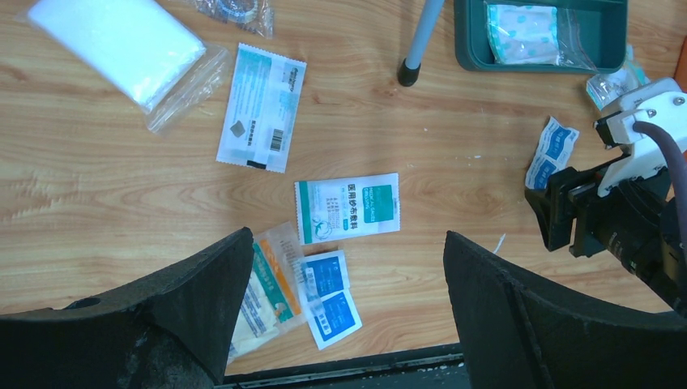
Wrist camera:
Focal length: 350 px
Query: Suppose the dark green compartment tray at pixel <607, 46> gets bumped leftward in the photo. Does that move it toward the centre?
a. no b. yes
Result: b
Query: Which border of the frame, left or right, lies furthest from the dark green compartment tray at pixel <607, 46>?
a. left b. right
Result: a
